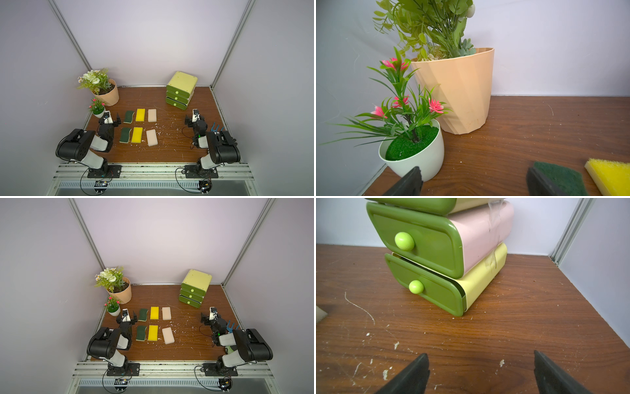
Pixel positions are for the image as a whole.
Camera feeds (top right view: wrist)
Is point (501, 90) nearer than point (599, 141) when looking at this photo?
No

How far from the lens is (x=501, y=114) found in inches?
14.25

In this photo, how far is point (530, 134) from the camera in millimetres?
280

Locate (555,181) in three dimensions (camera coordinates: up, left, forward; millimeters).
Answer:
(-107, -127, 168)

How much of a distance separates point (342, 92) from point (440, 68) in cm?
21.4

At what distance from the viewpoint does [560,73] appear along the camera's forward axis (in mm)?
402

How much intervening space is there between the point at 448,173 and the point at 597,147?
316 mm

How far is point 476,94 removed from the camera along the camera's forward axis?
23.4 cm

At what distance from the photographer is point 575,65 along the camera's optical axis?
38.0cm

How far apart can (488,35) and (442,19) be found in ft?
0.808

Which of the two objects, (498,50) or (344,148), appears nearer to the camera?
(344,148)

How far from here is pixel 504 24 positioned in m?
0.373

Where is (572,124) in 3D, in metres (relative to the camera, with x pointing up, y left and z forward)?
(-0.045, -0.269, 0.296)

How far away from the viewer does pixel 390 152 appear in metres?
0.184

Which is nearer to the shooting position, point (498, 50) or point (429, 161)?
point (429, 161)

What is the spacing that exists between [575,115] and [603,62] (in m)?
0.206

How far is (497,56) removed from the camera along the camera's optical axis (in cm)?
42.6

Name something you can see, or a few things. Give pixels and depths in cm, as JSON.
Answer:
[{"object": "small white pot", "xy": [418, 159], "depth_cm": 16.5}]
